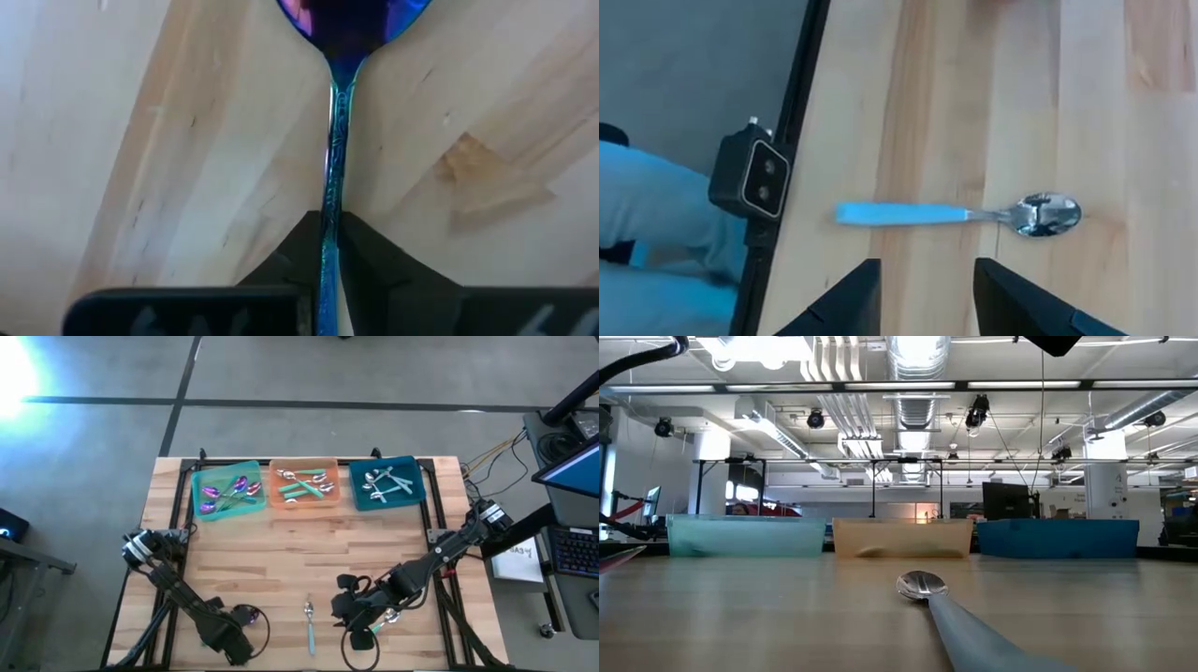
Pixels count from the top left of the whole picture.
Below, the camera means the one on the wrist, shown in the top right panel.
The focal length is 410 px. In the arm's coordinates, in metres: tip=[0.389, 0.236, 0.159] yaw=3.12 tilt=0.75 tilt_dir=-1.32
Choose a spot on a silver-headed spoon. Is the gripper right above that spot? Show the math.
Silver-headed spoon: at (963, 214)
Spot straight below the gripper: (978, 330)
Gap right in the image ~ -0.005 m
Gap up in the image ~ 0.073 m
Image right, in the arm's axes = (cos(yaw), sin(yaw)) = (cos(3.12), sin(3.12)) = (-1.000, 0.022)
Image up, in the arm's axes = (-sin(yaw), cos(yaw)) = (-0.022, -1.000)
Move = gap right * image right + gap up * image up = -0.005 * (-1.000, 0.022) + 0.073 * (-0.022, -1.000) = (0.003, -0.073) m
Target = tip + move = (0.389, 0.236) + (0.003, -0.073) = (0.392, 0.163) m
Length of the move = sqrt(0.003**2 + (-0.073)**2) = 0.073 m
Lined up (within 0.02 m)? 0.073 >= 0.02, so no
